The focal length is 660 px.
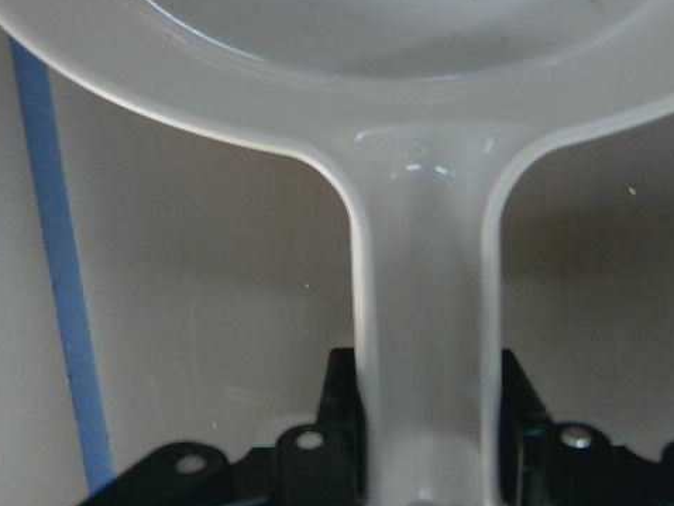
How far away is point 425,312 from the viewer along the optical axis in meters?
0.143

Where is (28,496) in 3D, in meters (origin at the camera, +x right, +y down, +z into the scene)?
(-0.104, 0.083, 0.232)

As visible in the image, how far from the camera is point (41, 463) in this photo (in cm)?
22.8

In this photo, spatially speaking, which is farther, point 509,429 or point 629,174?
point 629,174

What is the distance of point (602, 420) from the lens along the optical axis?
0.690ft

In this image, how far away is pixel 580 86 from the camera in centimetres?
15.9

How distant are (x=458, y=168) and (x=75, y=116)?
0.118m

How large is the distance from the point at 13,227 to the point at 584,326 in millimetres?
178

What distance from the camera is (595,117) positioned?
13.8 centimetres

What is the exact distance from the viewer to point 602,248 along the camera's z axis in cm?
19.6

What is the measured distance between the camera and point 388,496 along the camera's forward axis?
13.8 centimetres

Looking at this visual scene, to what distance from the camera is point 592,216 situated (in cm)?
19.4

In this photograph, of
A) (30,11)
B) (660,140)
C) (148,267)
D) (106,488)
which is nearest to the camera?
(106,488)

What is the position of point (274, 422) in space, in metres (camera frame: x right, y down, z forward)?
(-0.020, 0.055, 0.217)

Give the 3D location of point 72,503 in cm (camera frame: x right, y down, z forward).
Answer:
(-8.9, 8.5, 23.1)

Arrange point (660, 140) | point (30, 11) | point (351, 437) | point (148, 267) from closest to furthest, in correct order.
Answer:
point (351, 437) < point (30, 11) < point (660, 140) < point (148, 267)

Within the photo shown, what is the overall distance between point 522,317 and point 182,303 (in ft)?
0.348

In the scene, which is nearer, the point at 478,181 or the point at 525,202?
the point at 478,181

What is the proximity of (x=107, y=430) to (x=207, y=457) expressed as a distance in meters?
0.134

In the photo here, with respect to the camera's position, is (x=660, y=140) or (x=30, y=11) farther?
(x=660, y=140)

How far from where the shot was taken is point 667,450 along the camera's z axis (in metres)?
0.103

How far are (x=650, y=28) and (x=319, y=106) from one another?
90 millimetres

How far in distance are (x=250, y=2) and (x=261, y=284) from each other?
3.24 inches
